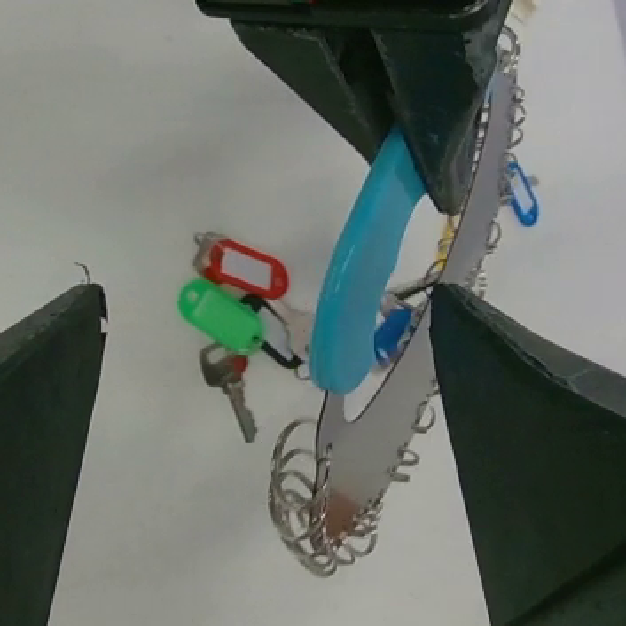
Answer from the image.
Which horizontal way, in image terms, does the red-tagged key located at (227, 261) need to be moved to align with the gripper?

right

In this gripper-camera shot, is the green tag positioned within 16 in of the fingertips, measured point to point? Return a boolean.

true

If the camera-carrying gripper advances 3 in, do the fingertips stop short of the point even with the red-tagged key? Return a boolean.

true

